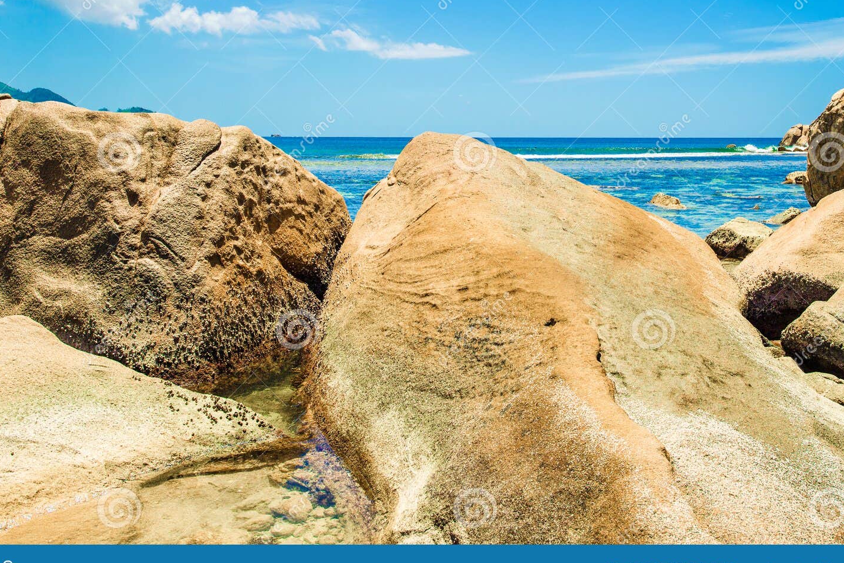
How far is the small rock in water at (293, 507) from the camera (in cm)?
523.8
